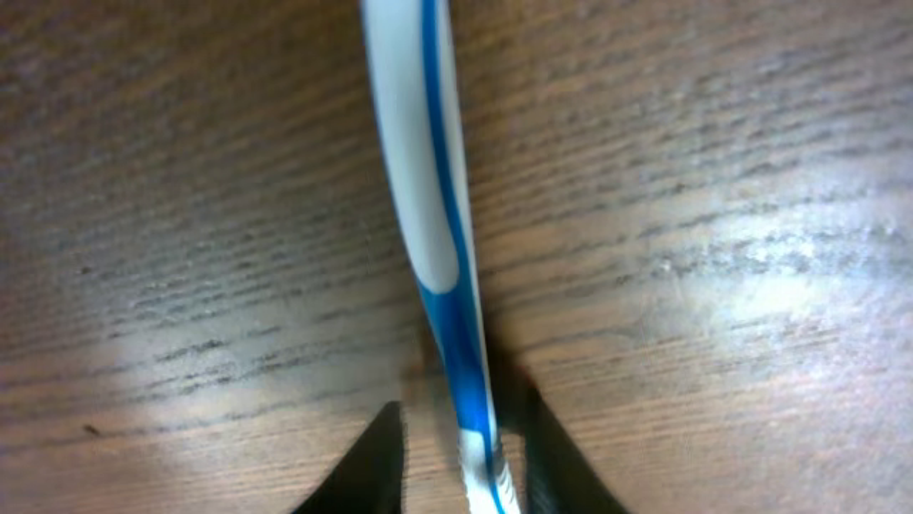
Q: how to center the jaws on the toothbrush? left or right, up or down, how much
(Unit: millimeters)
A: 5 left, 73 up
